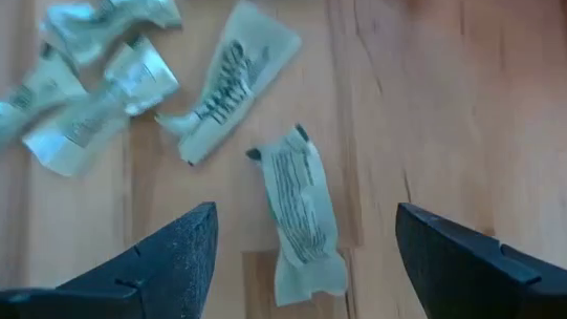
what is distance of pixel 488,160 to the camera
[millimetres] -> Around 120 millimetres.
Along the viewing direction, how far away is pixel 128,82 (millimetres)? -> Looks like 130 millimetres.
Depth of pixel 467,219 from the viewer (millimetres)? -> The depth is 118 millimetres.
camera to pixel 409,20 distance pls
[millimetres] -> 129 millimetres, roughly.
Estimate depth: pixel 349,88. [millimetres] -> Looks like 129 millimetres.
How far does pixel 129,54 lie from the point of view of this shot (millimetres)? -> 134 millimetres from the camera.
